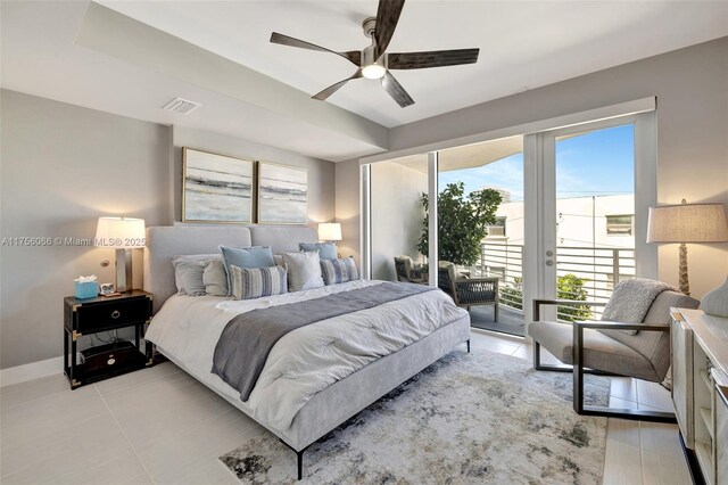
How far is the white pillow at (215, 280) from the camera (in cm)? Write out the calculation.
Edges: (215, 258), (218, 296)
Real span ≈ 35.1 cm
Span in the image = √((218 − 215)² + (296 − 258)²) = 38 px
Focal length ≈ 320 px
Depth = focal length × real span / span in the image = 320 × 35.1 / 38 = 295.6 cm
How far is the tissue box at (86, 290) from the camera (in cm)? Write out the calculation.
Edges: (74, 289), (99, 289)
Real span ≈ 21.2 cm
Span in the image = 99 − 74 = 25 px
Depth = focal length × real span / span in the image = 320 × 21.2 / 25 = 271.4 cm
